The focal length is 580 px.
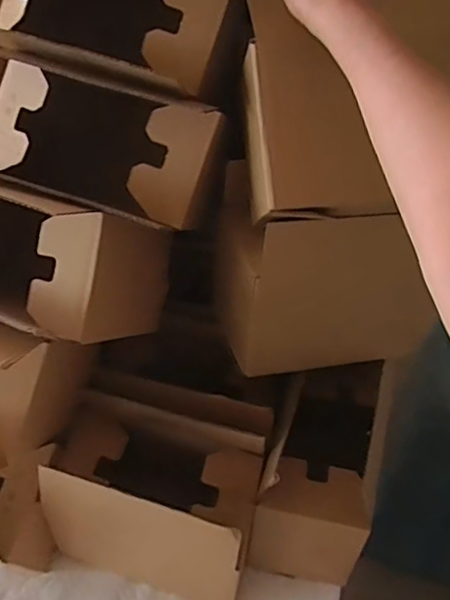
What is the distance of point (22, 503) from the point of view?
0.65 metres

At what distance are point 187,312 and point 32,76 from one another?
342 mm

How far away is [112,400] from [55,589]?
0.790 ft

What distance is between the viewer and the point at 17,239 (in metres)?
0.57

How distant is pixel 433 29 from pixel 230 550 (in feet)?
1.90

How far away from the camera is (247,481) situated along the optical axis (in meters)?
0.69

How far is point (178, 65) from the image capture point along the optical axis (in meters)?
0.56

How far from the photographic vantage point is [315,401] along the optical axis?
0.76 metres

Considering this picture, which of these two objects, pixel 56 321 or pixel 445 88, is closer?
pixel 445 88

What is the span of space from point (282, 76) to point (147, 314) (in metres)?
0.29

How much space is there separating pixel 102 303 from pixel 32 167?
0.24 meters

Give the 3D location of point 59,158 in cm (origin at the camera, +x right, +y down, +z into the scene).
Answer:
(-20.3, -17.5, 70.4)

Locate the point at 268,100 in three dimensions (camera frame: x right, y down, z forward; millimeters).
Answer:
(39, -182, 514)

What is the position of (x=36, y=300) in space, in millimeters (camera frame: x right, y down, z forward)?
(-183, -2, 571)

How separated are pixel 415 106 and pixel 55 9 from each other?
0.72 metres

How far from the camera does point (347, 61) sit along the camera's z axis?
0.41m

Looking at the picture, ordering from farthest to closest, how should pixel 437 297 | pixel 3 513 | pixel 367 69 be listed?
pixel 3 513 > pixel 367 69 > pixel 437 297

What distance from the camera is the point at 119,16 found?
0.88m

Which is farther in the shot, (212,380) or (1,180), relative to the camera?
(212,380)

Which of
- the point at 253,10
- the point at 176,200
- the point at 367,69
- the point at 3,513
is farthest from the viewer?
the point at 3,513

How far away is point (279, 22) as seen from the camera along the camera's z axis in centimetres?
51.6

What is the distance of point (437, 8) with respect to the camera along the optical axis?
58.3 cm
